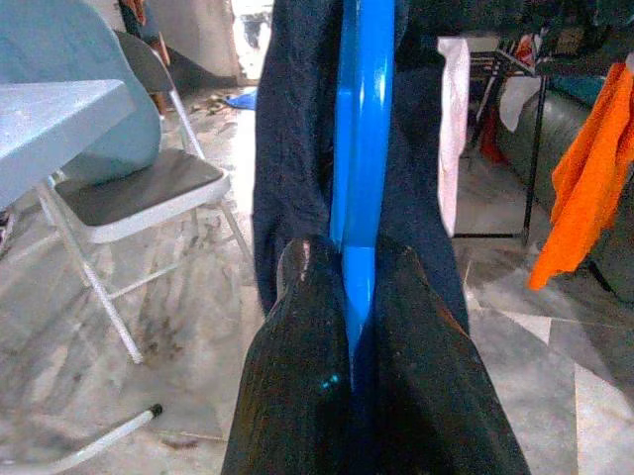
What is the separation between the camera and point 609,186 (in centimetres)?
83.1

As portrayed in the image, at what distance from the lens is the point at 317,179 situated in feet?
0.391

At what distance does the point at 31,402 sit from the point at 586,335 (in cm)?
138.7

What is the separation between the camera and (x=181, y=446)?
0.843 meters

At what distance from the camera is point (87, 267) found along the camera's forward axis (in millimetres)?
944

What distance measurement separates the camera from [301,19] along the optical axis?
0.105m

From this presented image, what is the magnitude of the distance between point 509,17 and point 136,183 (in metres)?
0.977

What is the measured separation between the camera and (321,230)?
4.86 inches

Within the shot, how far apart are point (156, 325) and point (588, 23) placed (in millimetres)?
1146

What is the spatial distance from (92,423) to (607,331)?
129.5 centimetres

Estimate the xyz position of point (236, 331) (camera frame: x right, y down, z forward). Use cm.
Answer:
(-23.3, 25.1, 109.1)

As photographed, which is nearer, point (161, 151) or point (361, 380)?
point (361, 380)

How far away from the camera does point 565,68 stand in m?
0.192

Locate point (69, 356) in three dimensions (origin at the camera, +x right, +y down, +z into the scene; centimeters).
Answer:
(-64.8, 30.3, 102.4)

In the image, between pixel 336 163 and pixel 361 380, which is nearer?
pixel 361 380

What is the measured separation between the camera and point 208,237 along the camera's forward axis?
1450 millimetres

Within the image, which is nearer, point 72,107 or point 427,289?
point 427,289

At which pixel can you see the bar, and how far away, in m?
(359,188), 0.071 m
